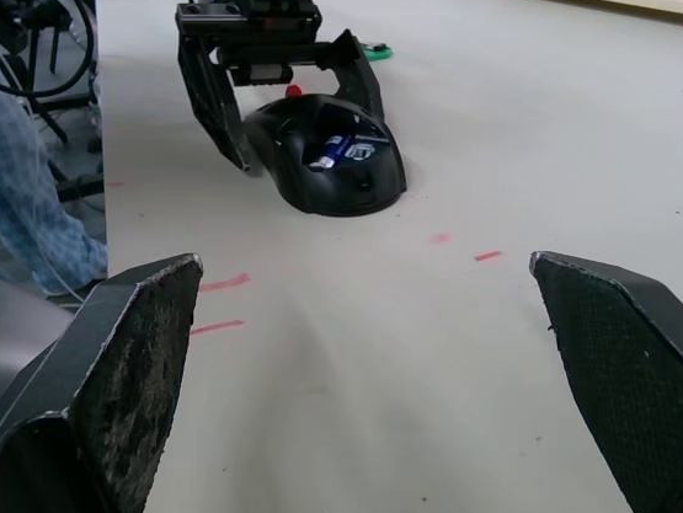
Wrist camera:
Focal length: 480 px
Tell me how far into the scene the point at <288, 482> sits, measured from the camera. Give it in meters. 0.114 m
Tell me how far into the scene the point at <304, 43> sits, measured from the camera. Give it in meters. 0.254 m
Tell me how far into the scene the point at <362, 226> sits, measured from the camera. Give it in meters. 0.204 m
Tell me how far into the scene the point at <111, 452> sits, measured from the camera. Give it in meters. 0.061 m
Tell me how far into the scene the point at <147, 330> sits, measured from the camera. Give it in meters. 0.072 m
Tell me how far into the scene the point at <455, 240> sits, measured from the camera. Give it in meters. 0.195 m
